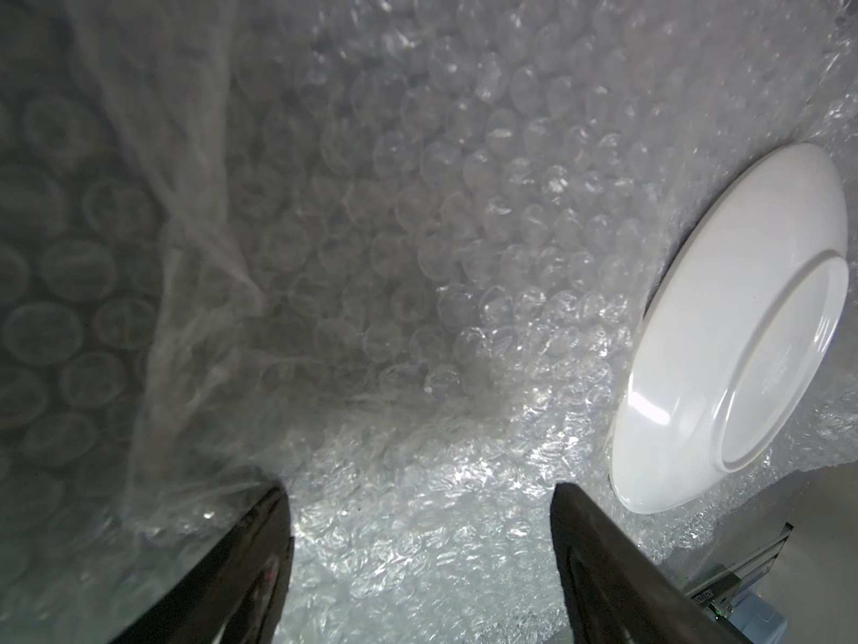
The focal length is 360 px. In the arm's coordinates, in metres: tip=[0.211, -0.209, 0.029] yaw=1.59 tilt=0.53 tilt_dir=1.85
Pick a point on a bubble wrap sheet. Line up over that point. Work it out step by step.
Bubble wrap sheet: at (380, 202)
Spot straight below the gripper: (397, 477)
Error right in the image ≈ -0.004 m
Error up in the image ≈ 0.075 m
Image right, in the arm's axes = (cos(yaw), sin(yaw)) = (cos(1.59), sin(1.59)) = (-0.019, 1.000)
Image up, in the arm's axes = (-sin(yaw), cos(yaw)) = (-1.000, -0.019)
Move = error right × image right + error up × image up = -0.004 × (-0.019, 1.000) + 0.075 × (-1.000, -0.019) = (-0.075, -0.005) m
Target = tip + move = (0.211, -0.209) + (-0.075, -0.005) = (0.136, -0.214) m
Distance to move = √((-0.075)² + (-0.005)²) = 0.075 m
Lined up before the move (within 0.02 m)? 0.075 ≥ 0.02, so no
